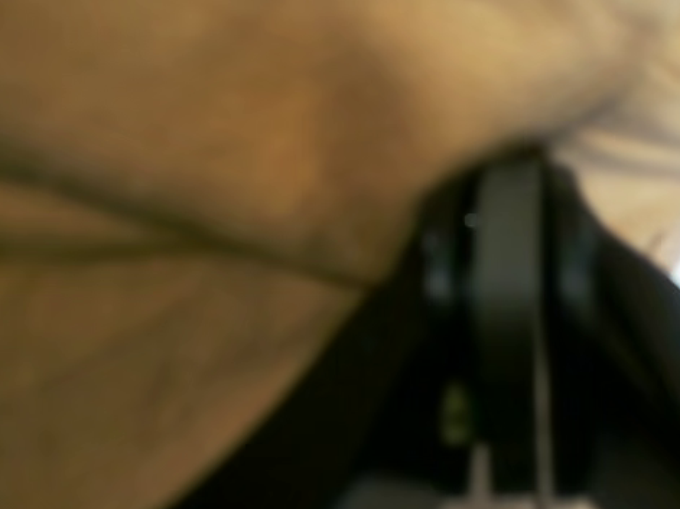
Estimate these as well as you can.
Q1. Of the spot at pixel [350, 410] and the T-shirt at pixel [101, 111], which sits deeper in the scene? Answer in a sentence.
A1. The T-shirt at pixel [101, 111] is further away.

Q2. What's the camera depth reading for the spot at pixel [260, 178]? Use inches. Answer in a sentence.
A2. That's 4.0 in.

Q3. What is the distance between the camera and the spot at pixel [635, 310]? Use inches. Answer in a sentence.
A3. The camera is 3.1 in from the spot at pixel [635, 310].

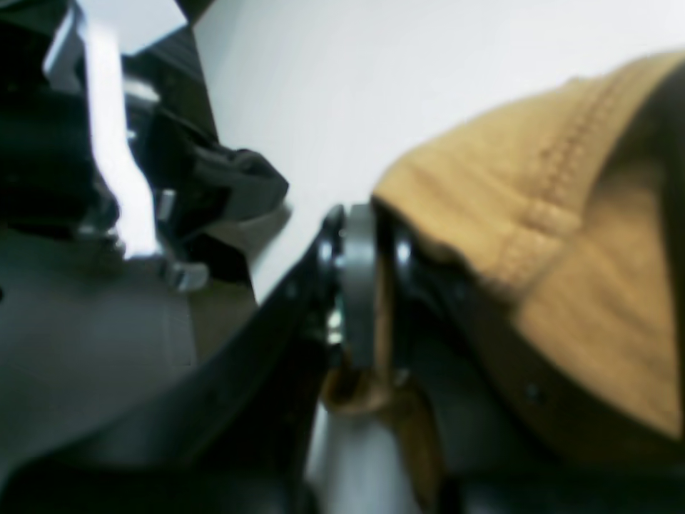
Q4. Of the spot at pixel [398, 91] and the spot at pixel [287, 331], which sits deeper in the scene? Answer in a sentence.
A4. The spot at pixel [398, 91] is further away.

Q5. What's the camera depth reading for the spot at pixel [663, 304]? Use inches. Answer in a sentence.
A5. That's 5.2 in.

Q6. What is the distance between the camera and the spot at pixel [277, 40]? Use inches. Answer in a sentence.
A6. The camera is 13.0 in from the spot at pixel [277, 40].

